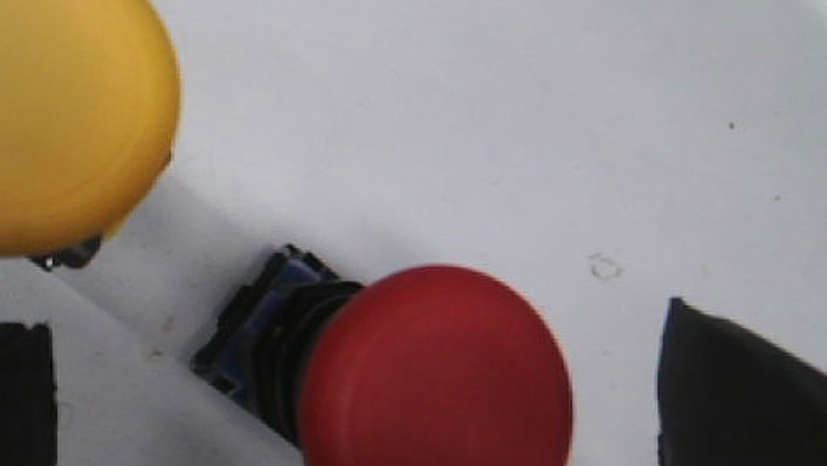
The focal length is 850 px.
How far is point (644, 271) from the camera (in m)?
0.214
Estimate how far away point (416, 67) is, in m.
0.198
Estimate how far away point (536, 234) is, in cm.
20.5
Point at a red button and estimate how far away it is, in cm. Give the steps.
Location: (435, 411)
Edge pixels: (308, 375), (564, 460)
Apparent size = sqrt((564 - 308)^2 + (460 - 375)^2) = 270 px
Actual size: about 3.7 cm
Depth = focal length * actual size / apparent size = 850 * 3.7 / 270 = 11.6 cm
